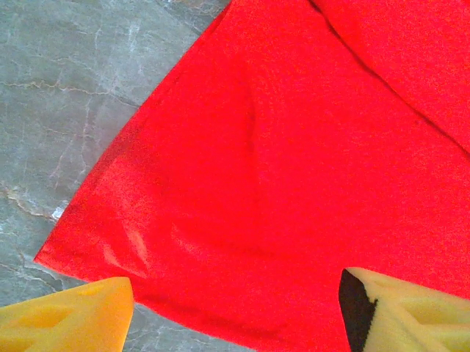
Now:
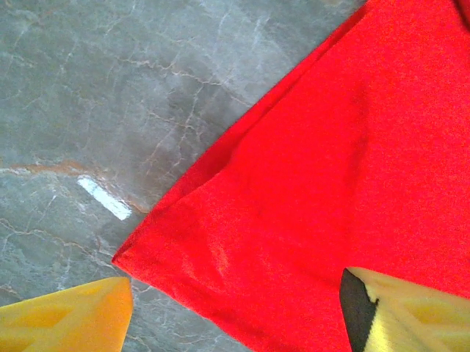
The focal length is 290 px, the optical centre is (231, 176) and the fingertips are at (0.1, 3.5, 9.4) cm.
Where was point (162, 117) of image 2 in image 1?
[60, 131]
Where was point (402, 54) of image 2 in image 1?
[273, 39]
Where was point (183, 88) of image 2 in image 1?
[73, 102]
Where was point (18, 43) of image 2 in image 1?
out of view
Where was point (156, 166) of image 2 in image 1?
[64, 176]
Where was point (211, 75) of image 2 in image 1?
[97, 85]
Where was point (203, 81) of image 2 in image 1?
[91, 92]
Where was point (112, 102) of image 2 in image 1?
[8, 124]
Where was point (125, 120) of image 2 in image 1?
[24, 139]
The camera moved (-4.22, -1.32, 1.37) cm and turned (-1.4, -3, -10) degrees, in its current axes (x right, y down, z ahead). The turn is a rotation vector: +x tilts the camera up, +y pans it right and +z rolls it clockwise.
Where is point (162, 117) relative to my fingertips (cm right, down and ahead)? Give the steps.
In image 1: (60, 131)
Lens distortion: small
With the camera's turn undone = (60, 131) rotated by (1.4, 3, 10) degrees = (90, 98)
Disparity in x = 90 − 162 = -72 px
Pixels from centre = 90 − 231 = -141 px
Depth = (focal length × move right − pixels from centre × move ahead) ÷ disparity = (290 × (-4.22) − (-141) × 1.37) ÷ (-72) = (-1223.8 − (-193.17)) ÷ (-72) = -1030.63 ÷ (-72) = 14.3 cm
Right of the camera = (x − centre x) × depth ÷ focal length = (162 − 231) × 14.3 ÷ 290 = -3.4 cm
Down from the camera = (y − centre y) × depth ÷ focal length = (117 − 176) × 14.3 ÷ 290 = -2.9 cm
From the fingertips = (right, down, depth) − fingertips = (-3.4, -2.9, 14.3) − (0.1, 3.5, 9.4) = (-3.5, -6.4, 4.9) cm
Between the fingers? no
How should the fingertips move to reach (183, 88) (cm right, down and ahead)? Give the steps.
In image 1: (73, 102)
Lens distortion: small
With the camera's turn undone = (73, 102) rotated by (1.4, 3, 10) degrees = (106, 72)
Disparity in x = 106 − 183 = -77 px
Pixels from centre = 106 − 231 = -125 px
Depth = (focal length × move right − pixels from centre × move ahead) ÷ disparity = (290 × (-4.22) − (-125) × 1.37) ÷ (-77) = (-1223.8 − (-171.25)) ÷ (-77) = -1052.55 ÷ (-77) = 13.7 cm
Right of the camera = (x − centre x) × depth ÷ focal length = (183 − 231) × 13.7 ÷ 290 = -2.3 cm
Down from the camera = (y − centre y) × depth ÷ focal length = (88 − 176) × 13.7 ÷ 290 = -4.2 cm
From the fingertips = (right, down, depth) − fingertips = (-2.3, -4.2, 13.7) − (0.1, 3.5, 9.4) = (-2.4, -7.7, 4.3) cm
Between the fingers? no
